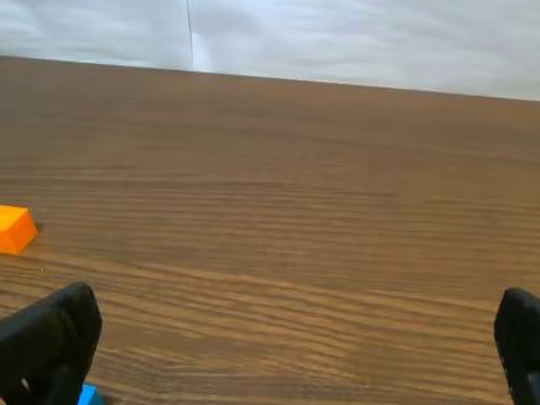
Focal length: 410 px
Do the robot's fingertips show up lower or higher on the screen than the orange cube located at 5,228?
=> The robot's fingertips are lower in the 2D image.
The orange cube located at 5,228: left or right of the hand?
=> That's left.
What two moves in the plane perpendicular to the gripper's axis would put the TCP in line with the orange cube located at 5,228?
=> Move the gripper 0.221 meters to the left and 0.101 meters down.
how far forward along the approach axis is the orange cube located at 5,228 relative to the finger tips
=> 0.176 meters from the fingertips.
